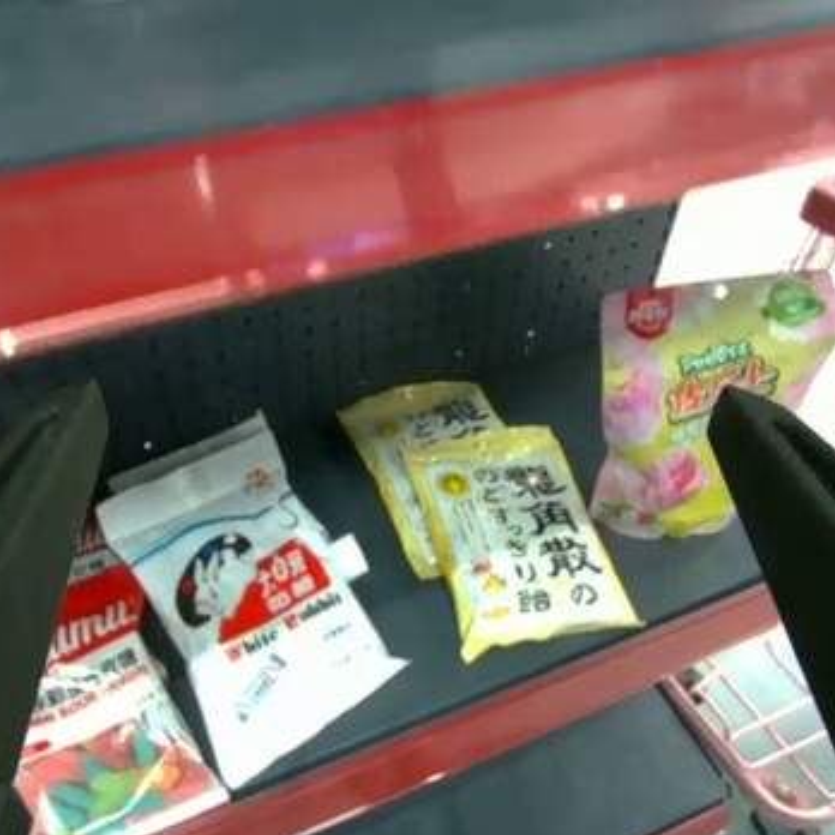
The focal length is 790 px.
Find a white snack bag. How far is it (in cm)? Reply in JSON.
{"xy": [214, 531], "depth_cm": 56.3}
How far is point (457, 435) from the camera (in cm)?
66.4
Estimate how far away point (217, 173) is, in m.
0.197
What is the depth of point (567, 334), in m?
0.762
